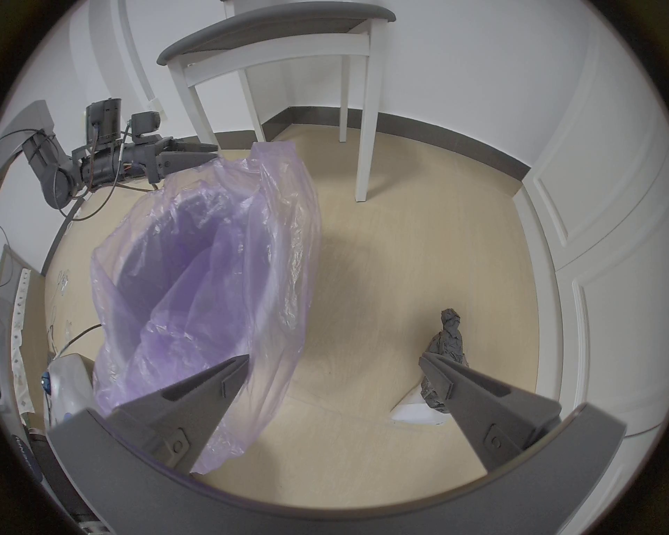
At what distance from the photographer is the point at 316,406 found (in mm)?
276

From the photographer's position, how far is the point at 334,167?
0.563 m

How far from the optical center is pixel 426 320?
339 millimetres

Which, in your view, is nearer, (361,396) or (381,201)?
(361,396)

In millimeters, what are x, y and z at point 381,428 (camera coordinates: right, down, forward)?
(87, 291, 253)

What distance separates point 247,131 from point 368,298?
0.765m

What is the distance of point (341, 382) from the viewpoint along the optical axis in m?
0.295

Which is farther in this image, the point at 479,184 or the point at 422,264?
the point at 479,184

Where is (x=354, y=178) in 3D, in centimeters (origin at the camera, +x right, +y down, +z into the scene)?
(6.4, -28.5, 53.3)

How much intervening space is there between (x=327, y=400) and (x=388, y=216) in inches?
17.57

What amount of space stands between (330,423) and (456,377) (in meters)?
0.312

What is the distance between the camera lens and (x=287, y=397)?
0.926ft

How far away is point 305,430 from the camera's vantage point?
0.255 metres

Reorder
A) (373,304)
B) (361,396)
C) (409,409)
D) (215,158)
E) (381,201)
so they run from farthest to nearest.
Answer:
1. (381,201)
2. (373,304)
3. (361,396)
4. (409,409)
5. (215,158)

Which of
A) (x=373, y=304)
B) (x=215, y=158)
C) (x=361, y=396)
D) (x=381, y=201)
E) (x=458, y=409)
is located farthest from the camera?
(x=381, y=201)

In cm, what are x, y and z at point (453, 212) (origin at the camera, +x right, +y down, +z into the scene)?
(35.7, -16.5, 46.7)

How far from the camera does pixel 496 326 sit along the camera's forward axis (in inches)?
12.60

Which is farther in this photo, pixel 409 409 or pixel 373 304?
pixel 373 304

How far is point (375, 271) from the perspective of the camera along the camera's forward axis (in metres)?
0.391

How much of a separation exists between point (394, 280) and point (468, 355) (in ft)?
0.759

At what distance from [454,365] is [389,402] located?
28.9 centimetres

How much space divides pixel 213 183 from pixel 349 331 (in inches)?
12.62

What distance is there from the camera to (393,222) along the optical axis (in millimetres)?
450
